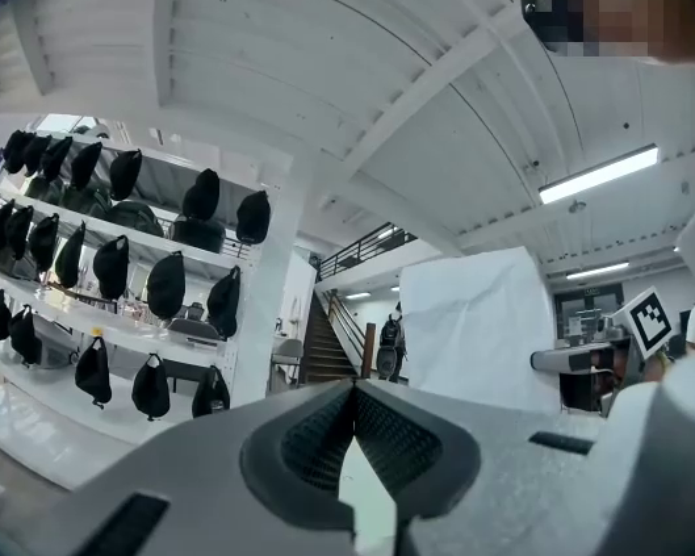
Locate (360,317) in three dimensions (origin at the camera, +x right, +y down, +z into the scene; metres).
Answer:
(0.332, 0.995, 4.918)

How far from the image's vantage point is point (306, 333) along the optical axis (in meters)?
3.26

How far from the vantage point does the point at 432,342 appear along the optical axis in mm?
273

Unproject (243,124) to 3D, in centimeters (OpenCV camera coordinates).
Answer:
(-90.7, -135.7, 138.0)

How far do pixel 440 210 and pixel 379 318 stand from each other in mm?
2902

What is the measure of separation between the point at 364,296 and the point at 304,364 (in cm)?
251.9

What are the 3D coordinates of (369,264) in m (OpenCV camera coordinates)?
(0.503, -0.299, 4.437)

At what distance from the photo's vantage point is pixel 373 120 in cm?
140.0

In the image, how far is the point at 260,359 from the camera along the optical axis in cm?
116.5

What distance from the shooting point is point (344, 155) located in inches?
70.95

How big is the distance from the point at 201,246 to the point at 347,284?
13.265ft

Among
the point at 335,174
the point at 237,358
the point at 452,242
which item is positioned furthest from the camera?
the point at 452,242

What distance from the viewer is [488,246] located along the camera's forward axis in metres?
2.87

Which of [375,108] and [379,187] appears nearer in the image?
[375,108]

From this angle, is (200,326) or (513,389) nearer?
(513,389)

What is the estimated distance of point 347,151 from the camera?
69.06 inches

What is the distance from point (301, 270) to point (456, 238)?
2794mm

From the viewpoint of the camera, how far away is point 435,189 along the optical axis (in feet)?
6.66

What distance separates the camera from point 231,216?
120.6 cm

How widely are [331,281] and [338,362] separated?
87.01 inches

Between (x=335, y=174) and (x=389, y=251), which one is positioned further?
(x=389, y=251)

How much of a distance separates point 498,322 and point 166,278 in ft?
3.06

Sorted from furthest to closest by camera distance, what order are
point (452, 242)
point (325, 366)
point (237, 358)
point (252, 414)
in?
1. point (325, 366)
2. point (452, 242)
3. point (237, 358)
4. point (252, 414)
